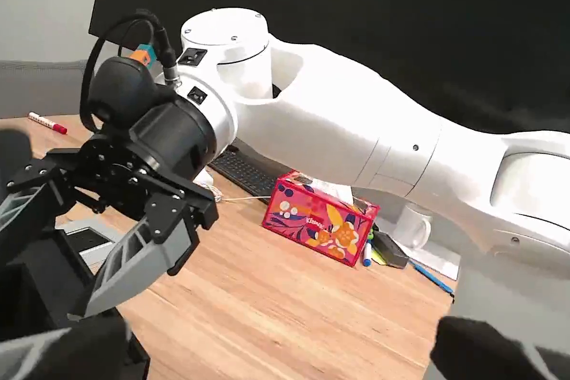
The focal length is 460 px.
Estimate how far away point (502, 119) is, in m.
1.079
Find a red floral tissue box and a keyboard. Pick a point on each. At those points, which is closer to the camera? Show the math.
Red floral tissue box: pixel (330, 225), depth ≈ 100.9 cm
Keyboard: pixel (257, 176), depth ≈ 134.1 cm
Comparison: 100.9 < 134.1
Answer: red floral tissue box
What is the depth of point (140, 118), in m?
0.312
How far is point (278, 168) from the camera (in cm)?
149.6
